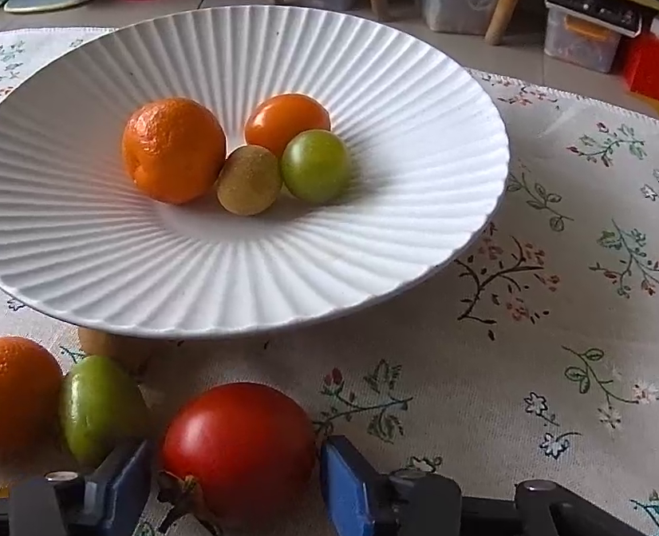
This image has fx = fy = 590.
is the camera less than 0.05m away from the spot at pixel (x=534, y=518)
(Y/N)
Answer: N.
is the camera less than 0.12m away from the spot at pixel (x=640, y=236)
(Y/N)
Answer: N.
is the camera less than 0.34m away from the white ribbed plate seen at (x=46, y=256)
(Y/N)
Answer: Y.
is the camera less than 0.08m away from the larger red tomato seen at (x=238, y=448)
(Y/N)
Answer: N.
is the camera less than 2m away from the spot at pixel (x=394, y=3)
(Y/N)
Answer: Y.
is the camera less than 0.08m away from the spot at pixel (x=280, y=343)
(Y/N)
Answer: N.
